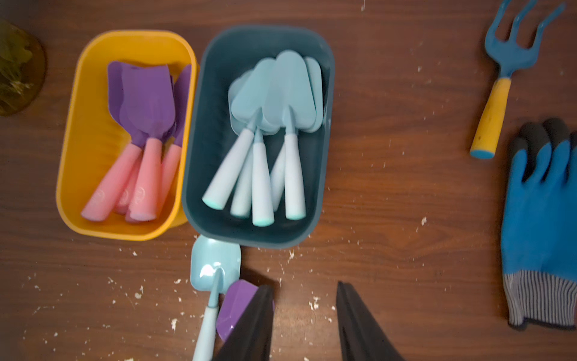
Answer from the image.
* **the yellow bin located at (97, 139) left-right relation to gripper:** left
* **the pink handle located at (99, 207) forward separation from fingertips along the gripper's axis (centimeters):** 15
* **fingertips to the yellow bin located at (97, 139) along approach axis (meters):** 0.22
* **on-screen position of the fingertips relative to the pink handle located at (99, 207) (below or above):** below
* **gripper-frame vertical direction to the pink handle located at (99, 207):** down
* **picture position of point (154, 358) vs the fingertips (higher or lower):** lower
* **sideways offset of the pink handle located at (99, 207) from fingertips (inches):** 10 to the left
